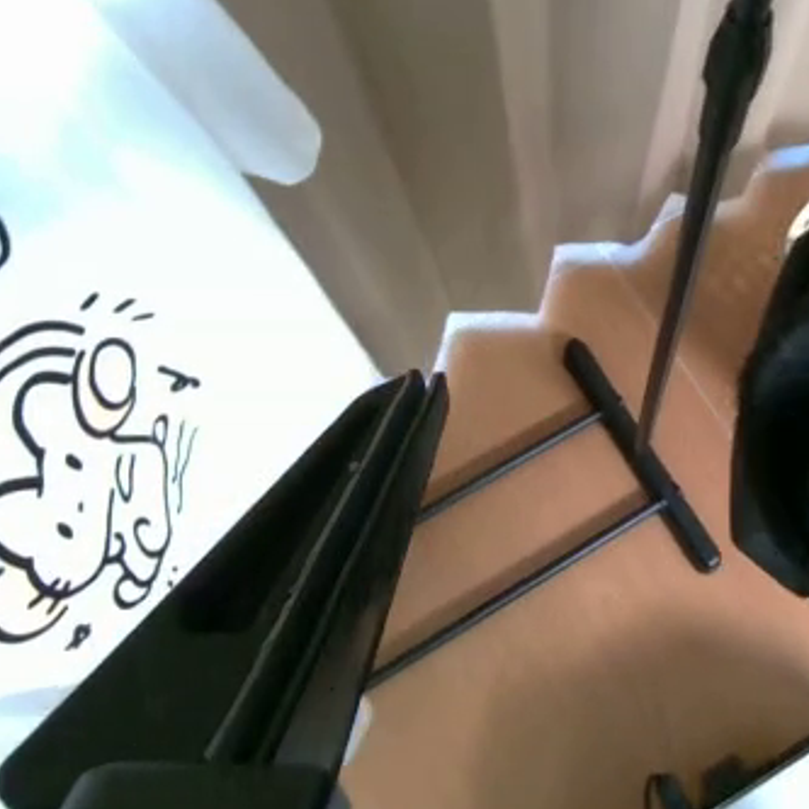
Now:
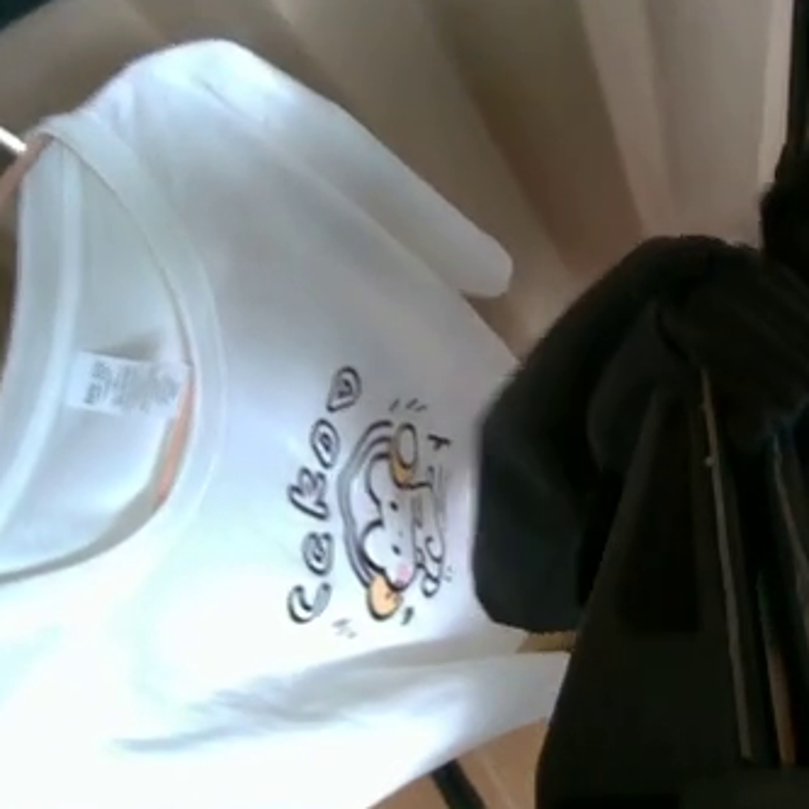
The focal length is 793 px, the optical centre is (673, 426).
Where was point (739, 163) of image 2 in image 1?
[638, 115]
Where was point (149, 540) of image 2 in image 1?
out of view
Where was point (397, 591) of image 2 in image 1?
[55, 596]
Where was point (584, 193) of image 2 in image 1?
[443, 104]
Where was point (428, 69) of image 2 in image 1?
out of view
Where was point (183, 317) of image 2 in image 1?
out of view
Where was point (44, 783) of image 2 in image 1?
out of view
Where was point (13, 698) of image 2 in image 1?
out of view
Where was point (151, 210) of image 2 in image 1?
out of view
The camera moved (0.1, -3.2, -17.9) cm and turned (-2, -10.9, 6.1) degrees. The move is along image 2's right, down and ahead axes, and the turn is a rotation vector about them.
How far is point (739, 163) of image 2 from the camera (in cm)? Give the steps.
Match in image 1: (638, 115)
Lens distortion: small
Without the rotation = (638, 115) rotated by (2, 10.9, -6.1) degrees = (755, 78)
Disparity in y = 78 - 163 = -85 px
Pixels from centre = 78 - 426 = -348 px
Depth = (focal length * move down - pixels from centre * move ahead) / disparity = (793 * (-3.2) - (-348) * (-17.9)) / (-85) = (-2537.6 - 6229.2) / (-85) = -8766.8 / (-85) = 103.1 cm
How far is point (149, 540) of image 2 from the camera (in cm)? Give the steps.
Match in image 1: out of view, so can't triangulate
Estimated depth ~ 37.9 cm
